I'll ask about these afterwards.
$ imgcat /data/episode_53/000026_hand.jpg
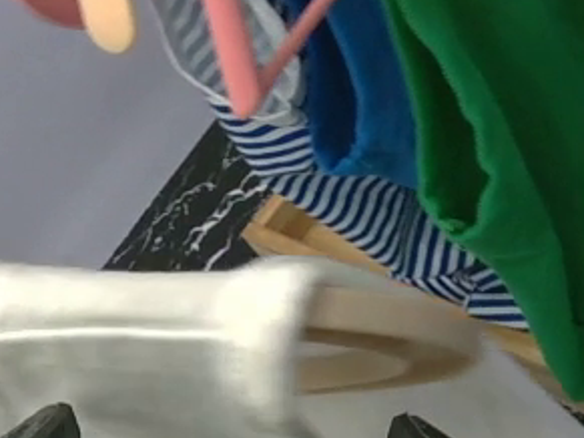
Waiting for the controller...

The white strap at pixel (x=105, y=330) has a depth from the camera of 122 mm.
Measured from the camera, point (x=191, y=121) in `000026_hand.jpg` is 951 mm away.
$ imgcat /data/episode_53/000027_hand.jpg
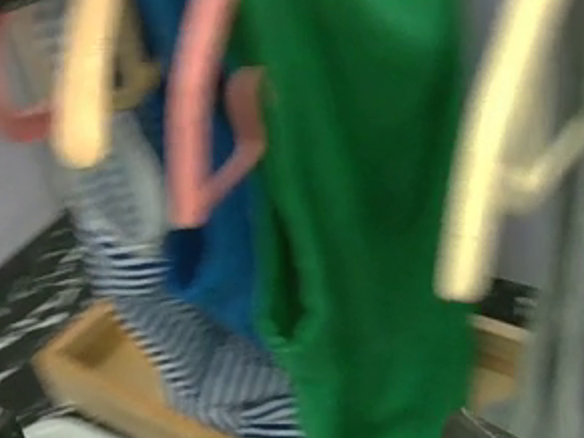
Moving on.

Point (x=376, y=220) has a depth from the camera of 473 mm.
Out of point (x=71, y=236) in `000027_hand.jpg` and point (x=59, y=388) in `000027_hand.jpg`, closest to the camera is point (x=59, y=388) in `000027_hand.jpg`.
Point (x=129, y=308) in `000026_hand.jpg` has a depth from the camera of 121 mm.
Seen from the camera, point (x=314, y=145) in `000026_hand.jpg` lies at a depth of 355 mm.
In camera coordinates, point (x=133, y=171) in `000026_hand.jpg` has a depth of 932 mm.
